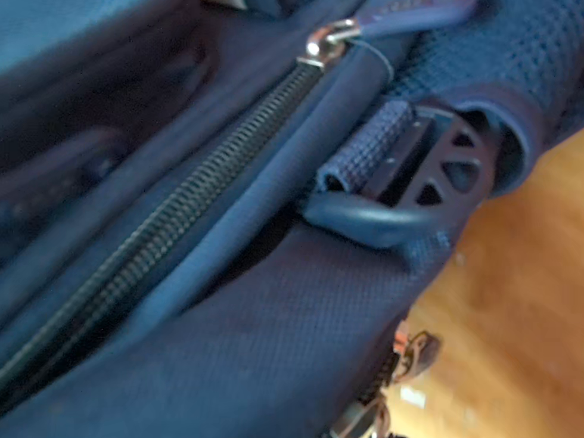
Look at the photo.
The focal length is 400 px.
How far into the scene is the point at column 434, row 16, counting from the camera?
101 millimeters.
Quick one: depth of the point at column 566, row 346?
126 millimeters.
Of the point at column 14, row 3 and the point at column 75, row 163, is the latter farther from the camera?
No.
Which one is closer up, the point at column 65, row 186 or the point at column 560, row 199?
The point at column 65, row 186.
Give me the depth of the point at column 317, row 188.
92 millimeters.
What's the as-the-crow-flies distance from the point at column 317, row 188 to the point at column 75, row 163?
46 millimeters.
